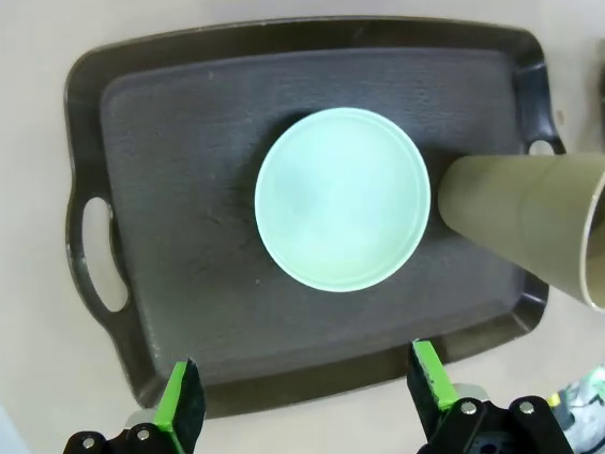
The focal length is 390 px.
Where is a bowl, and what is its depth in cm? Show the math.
Pixel: (343, 198)
Edges: (342, 107), (342, 291)
Span in pixels = 291 - 107 = 184 px
Real span ~ 12.7 cm
Depth = focal length * real span / span in pixels = 390 * 12.7 / 184 = 26.9 cm
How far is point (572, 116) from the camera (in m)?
0.354
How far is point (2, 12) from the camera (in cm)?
20.0
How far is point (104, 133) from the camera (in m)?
0.240
